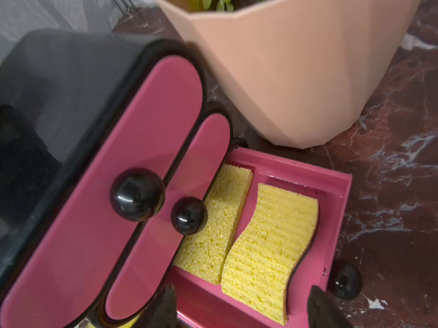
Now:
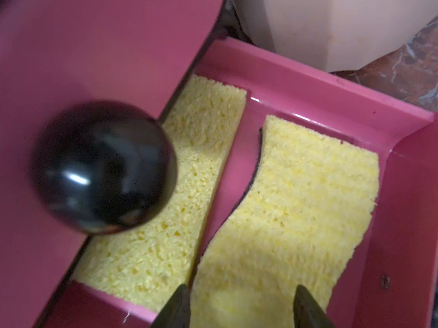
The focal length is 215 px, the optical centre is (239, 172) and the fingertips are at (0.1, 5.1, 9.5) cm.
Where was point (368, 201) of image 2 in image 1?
[311, 226]
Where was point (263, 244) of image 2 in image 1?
[255, 249]
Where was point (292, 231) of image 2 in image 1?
[270, 242]
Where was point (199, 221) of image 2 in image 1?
[227, 238]
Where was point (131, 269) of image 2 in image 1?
[197, 261]
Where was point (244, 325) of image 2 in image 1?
[246, 289]
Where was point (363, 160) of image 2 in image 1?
[309, 203]
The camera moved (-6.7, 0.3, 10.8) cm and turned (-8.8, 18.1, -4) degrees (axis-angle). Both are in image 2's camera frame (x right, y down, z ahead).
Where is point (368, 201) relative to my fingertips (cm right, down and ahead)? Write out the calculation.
Same point in image 1: (311, 226)
Lens distortion: small
Without the rotation = (311, 226) rotated by (8.8, -18.1, 4) degrees = (237, 192)
Shift in x = 237 - 368 = -131 px
Pixels from centre = 237 - 239 = -2 px
Depth = (focal length * move right - pixels from centre * move ahead) / shift = (215 * (-6.7) - (-2) * 10.8) / (-131) = (-1440.5 - (-21.6)) / (-131) = -1418.9 / (-131) = 10.8 cm
Right of the camera = (x - centre x) * depth / focal length = (368 - 239) * 10.8 / 215 = 6.5 cm
Down from the camera = (y - centre y) * depth / focal length = (201 - 172) * 10.8 / 215 = 1.5 cm
From the fingertips = (right, down, depth) - fingertips = (6.5, 1.5, 10.8) - (0.1, 5.1, 9.5) = (6.4, -3.6, 1.3) cm
Between the fingers? no
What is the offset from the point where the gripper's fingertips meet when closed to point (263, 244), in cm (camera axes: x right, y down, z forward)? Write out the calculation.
Same point in image 1: (255, 249)
Lens distortion: small
Without the rotation = (255, 249) rotated by (8.8, -18.1, 4) degrees = (182, 213)
Shift in x = 182 - 263 = -81 px
Pixels from centre = 182 - 239 = -57 px
Depth = (focal length * move right - pixels from centre * move ahead) / shift = (215 * (-6.7) - (-57) * 10.8) / (-81) = (-1440.5 - (-615.6)) / (-81) = -824.9 / (-81) = 10.2 cm
Right of the camera ≈ 1.1 cm
Down from the camera ≈ 3.2 cm
From the fingertips = (right, down, depth) - fingertips = (1.1, 3.2, 10.2) - (0.1, 5.1, 9.5) = (1.0, -1.9, 0.7) cm
Between the fingers? maybe
